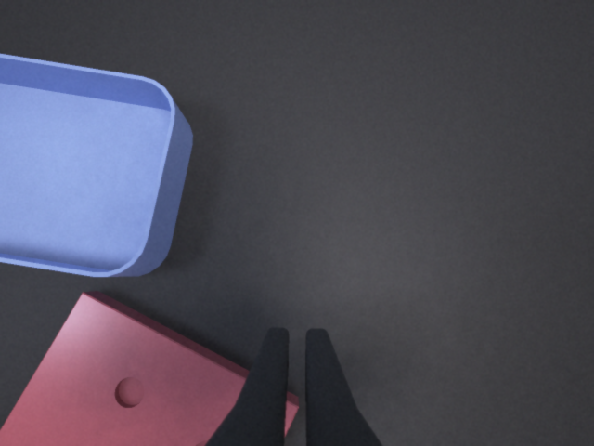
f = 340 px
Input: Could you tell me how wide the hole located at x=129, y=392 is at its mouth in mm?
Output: 11
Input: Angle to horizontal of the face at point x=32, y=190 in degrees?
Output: 0
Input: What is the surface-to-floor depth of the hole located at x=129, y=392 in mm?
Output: 3
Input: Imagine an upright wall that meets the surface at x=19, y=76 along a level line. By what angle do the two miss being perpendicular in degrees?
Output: 90
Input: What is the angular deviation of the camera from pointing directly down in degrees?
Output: 9
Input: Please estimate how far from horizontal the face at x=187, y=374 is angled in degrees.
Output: 0
